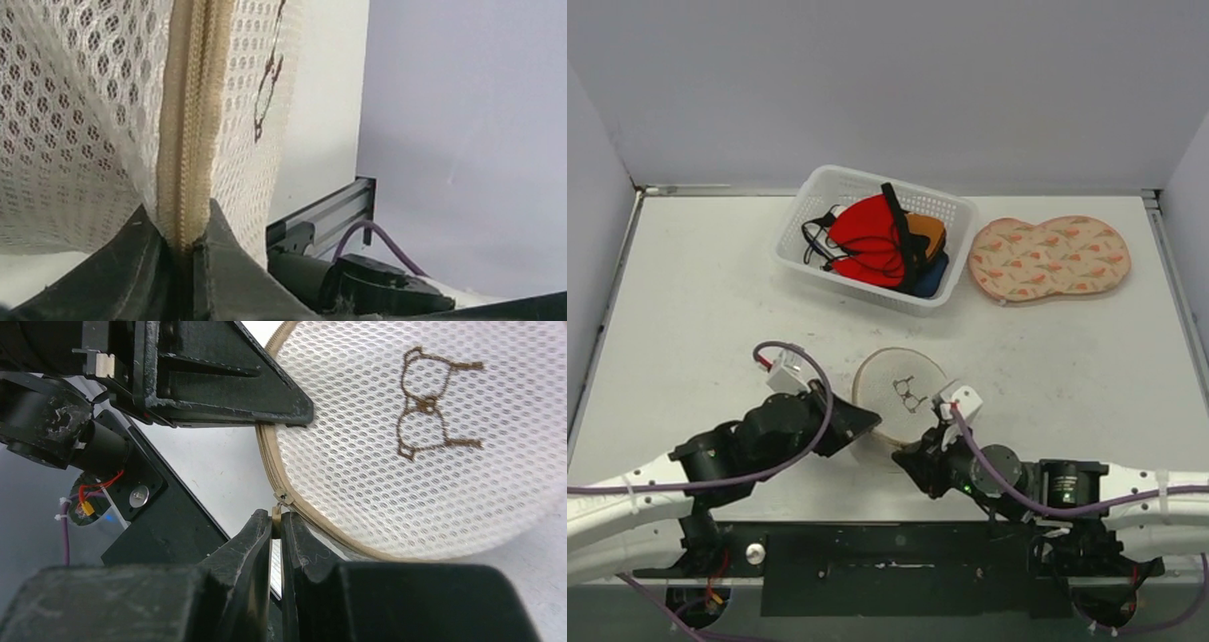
Pixel (3, 285) lies at roughly 266 millimetres from the camera.
Comparing how far pixel (181, 61) and pixel (47, 129) are from the camera, the farther is pixel (47, 129).
Pixel (413, 20) is at a depth of 731 millimetres.
The range from the camera to pixel (480, 198) is 736 millimetres.
Looking at pixel (352, 277) and pixel (419, 217), the camera sits closer to pixel (352, 277).
Pixel (47, 129) and pixel (480, 198) sit about 676 millimetres from each other.
The direct distance between pixel (181, 61) and pixel (3, 285) works out to 217 millimetres.
The vector from pixel (413, 20) to pixel (352, 277) has a length of 392 millimetres.
